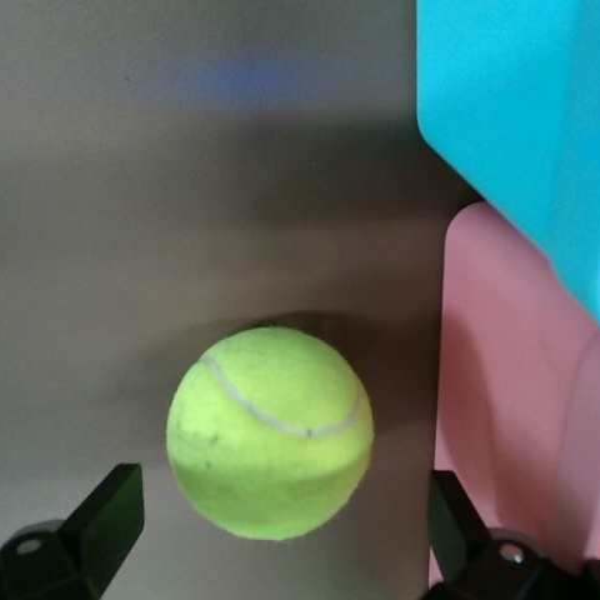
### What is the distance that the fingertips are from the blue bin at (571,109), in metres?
I'd put it at 0.138 m.

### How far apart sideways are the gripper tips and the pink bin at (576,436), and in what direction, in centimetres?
Approximately 6.3 cm right.

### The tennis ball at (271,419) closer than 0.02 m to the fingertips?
nope

